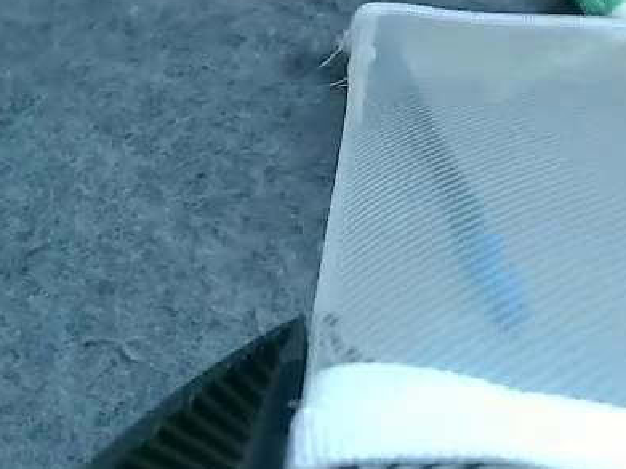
I want to know how far the point at (28, 220) is from the camera. Report lengths in metres.
Answer:
0.276 metres
Depth of the point at (23, 269) from the viewer, in metres?
Answer:
0.274 metres
Tell me the distance from the viewpoint to the point at (74, 170). Report lengths in metres.
Answer:
0.279 metres
